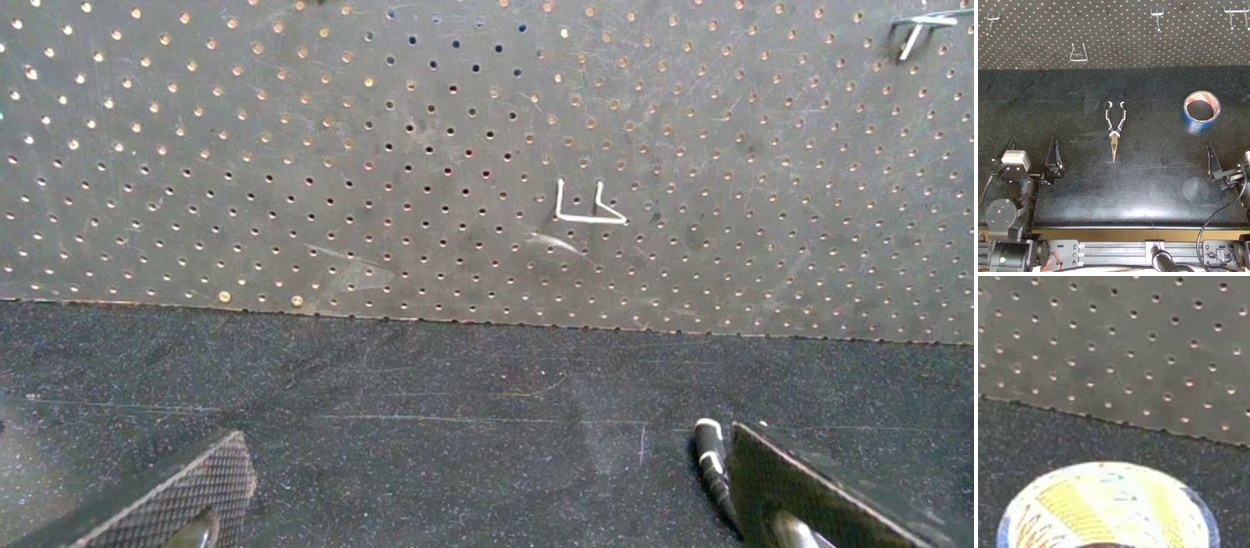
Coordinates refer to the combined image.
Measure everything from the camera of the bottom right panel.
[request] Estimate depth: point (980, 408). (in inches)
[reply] 16.4 in.
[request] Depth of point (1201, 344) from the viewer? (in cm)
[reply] 35.8 cm.
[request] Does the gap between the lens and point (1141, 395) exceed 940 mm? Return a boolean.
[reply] False
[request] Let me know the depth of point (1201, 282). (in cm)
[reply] 33.9 cm.
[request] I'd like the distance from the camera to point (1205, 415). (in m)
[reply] 0.381 m.
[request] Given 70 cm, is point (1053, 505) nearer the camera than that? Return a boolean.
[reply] True
